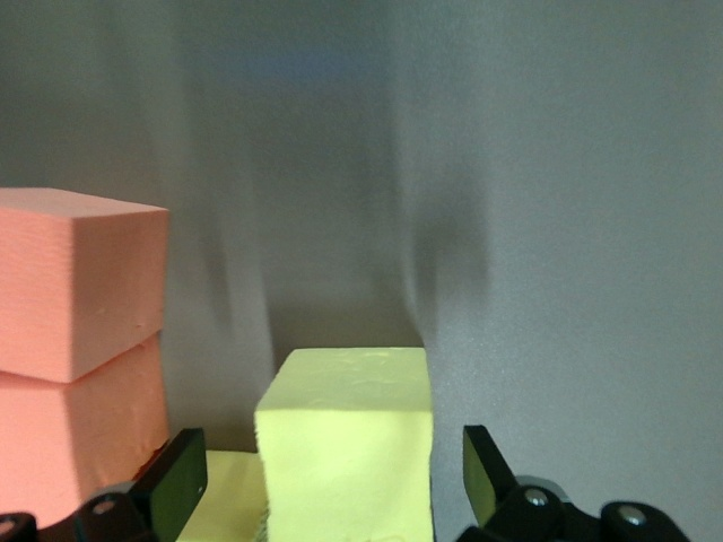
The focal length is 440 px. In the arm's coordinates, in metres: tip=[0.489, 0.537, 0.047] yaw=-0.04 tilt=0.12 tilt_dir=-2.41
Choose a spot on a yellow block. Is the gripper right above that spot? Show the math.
Yellow block: at (345, 434)
Going straight down, the gripper lands at: (335, 431)
Gap right in the picture ≈ 0.007 m
Gap up in the picture ≈ 0.012 m
Picture right, in the arm's axes = (cos(yaw), sin(yaw)) = (cos(-0.04), sin(-0.04)) = (0.999, -0.040)
Picture up, in the arm's axes = (-sin(yaw), cos(yaw)) = (0.040, 0.999)
Move = gap right · picture right + gap up · picture up = 0.007 · (0.999, -0.040) + 0.012 · (0.040, 0.999) = (0.007, 0.012) m
New position = tip + move = (0.489, 0.537) + (0.007, 0.012) = (0.496, 0.549) m
Distance to move = √(0.007² + 0.012²) = 0.014 m
Lined up (within 0.02 m)? 0.014 < 0.02, so yes
